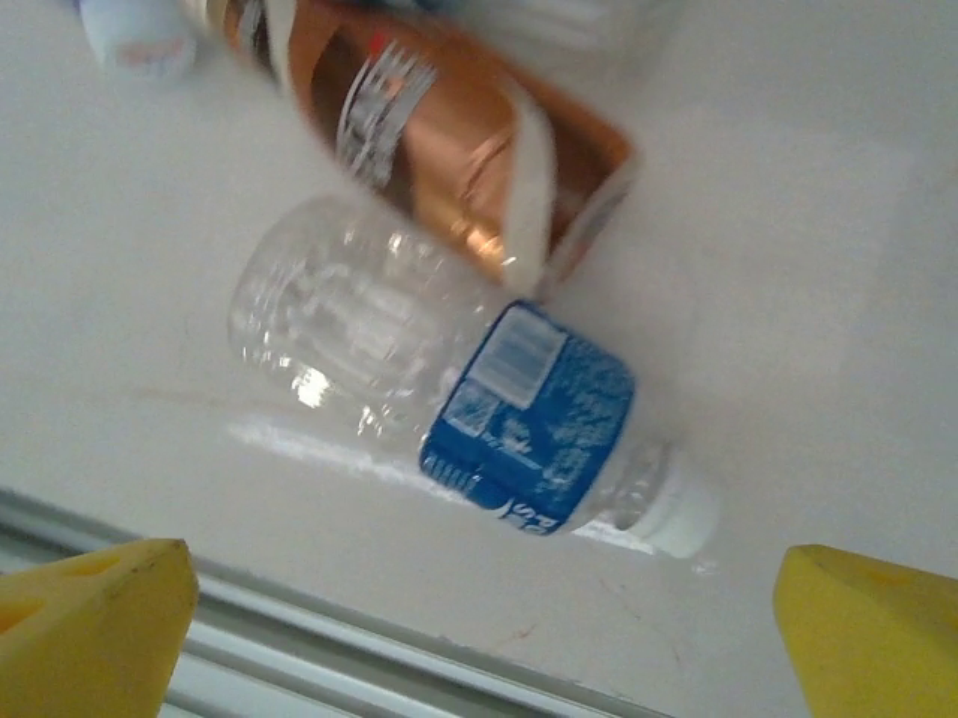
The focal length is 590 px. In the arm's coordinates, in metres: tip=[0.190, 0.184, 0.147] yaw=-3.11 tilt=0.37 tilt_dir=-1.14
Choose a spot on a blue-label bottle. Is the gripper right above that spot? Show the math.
Blue-label bottle: at (524, 419)
Going straight down, the gripper lands at: (521, 450)
Gap right in the image ≈ 0.001 m
Gap up in the image ≈ 0.009 m
Image right, in the arm's axes = (cos(yaw), sin(yaw)) = (cos(-3.11), sin(-3.11)) = (-1.000, -0.032)
Image up, in the arm's axes = (-sin(yaw), cos(yaw)) = (0.032, -1.000)
Move = gap right · image right + gap up · image up = 0.001 · (-1.000, -0.032) + 0.009 · (0.032, -1.000) = (-0.001, -0.009) m
New position = tip + move = (0.190, 0.184) + (-0.001, -0.009) = (0.189, 0.175) m
Distance to move = √((-0.001)² + (-0.009)²) = 0.009 m
Lined up (within 0.02 m)? 0.009 < 0.02, so yes
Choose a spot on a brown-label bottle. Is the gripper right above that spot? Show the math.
Brown-label bottle: at (436, 142)
Going straight down, the gripper lands at: (521, 450)
Gap right in the image ≈ -0.023 m
Gap up in the image ≈ 0.084 m
Image right, in the arm's axes = (cos(yaw), sin(yaw)) = (cos(-3.11), sin(-3.11)) = (-1.000, -0.032)
Image up, in the arm's axes = (-sin(yaw), cos(yaw)) = (0.032, -1.000)
Move = gap right · image right + gap up · image up = -0.023 · (-1.000, -0.032) + 0.084 · (0.032, -1.000) = (0.026, -0.083) m
New position = tip + move = (0.190, 0.184) + (0.026, -0.083) = (0.216, 0.101) m
Distance to move = √(0.026² + (-0.083)²) = 0.087 m
Lined up (within 0.02 m)? 0.087 ≥ 0.02, so no
